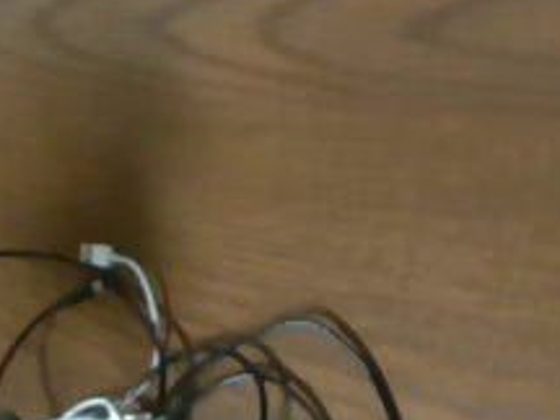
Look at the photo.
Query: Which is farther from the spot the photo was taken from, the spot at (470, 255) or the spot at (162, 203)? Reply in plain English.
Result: The spot at (162, 203) is farther.
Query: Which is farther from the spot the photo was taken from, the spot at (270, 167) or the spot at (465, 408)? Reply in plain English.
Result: The spot at (270, 167) is farther.
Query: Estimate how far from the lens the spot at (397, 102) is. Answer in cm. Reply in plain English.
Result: About 51.7cm from the camera.
